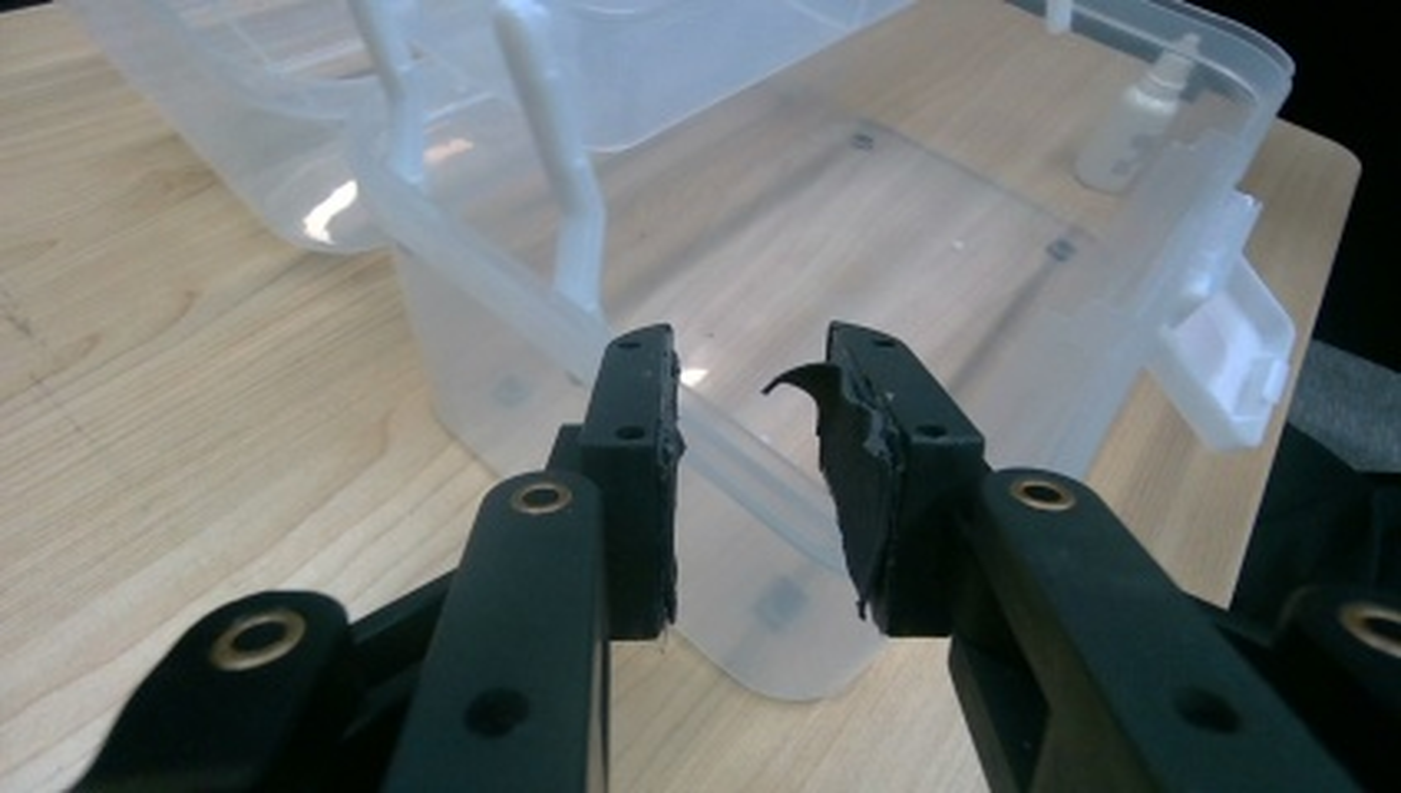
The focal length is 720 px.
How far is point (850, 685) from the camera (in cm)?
20.9
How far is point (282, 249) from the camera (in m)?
0.286
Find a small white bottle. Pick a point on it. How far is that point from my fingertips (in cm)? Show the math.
Where the fingertips would meet: pixel (764, 409), depth ≈ 11.2 cm
Small white bottle: pixel (1121, 143), depth ≈ 38.6 cm
Forward = object depth − fingertip depth = 38.6 − 11.2 = 27.4 cm
Right of the fingertips ≈ 21.9 cm
Down from the fingertips ≈ -13.9 cm
Total distance = √(forward² + right² + down²) = √(27.4² + 21.9² + (-13.9)²) = 37.7 cm
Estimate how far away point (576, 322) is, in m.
0.144
